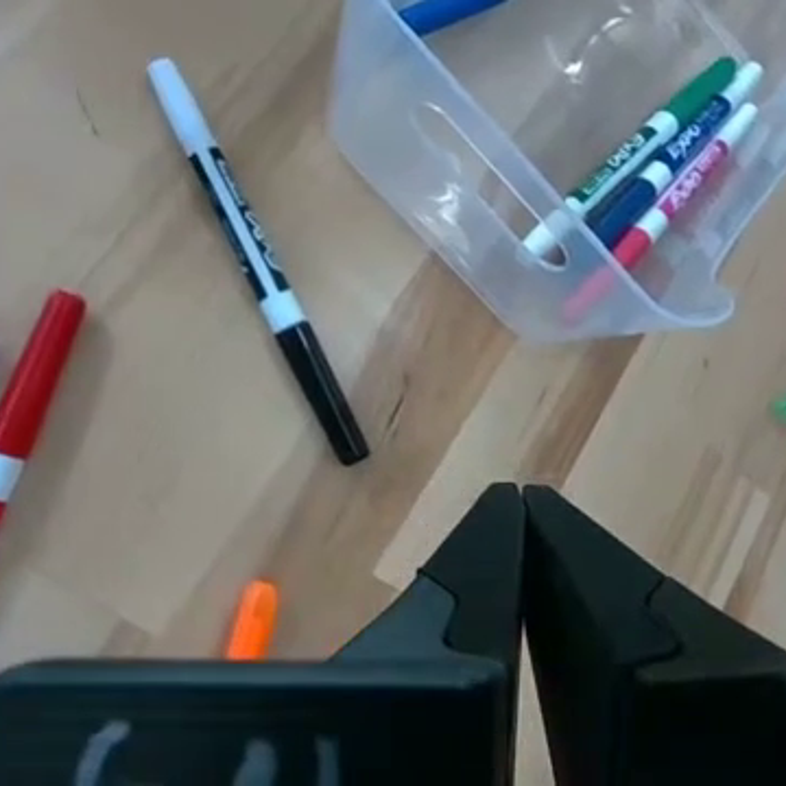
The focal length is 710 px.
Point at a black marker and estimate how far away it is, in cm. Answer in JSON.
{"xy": [282, 315], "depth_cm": 21.7}
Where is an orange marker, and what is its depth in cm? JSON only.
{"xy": [249, 636], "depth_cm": 20.7}
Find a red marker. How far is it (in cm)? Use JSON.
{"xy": [16, 422], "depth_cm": 18.8}
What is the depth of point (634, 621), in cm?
6.6
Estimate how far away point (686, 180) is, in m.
0.280
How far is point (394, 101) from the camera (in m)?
0.189
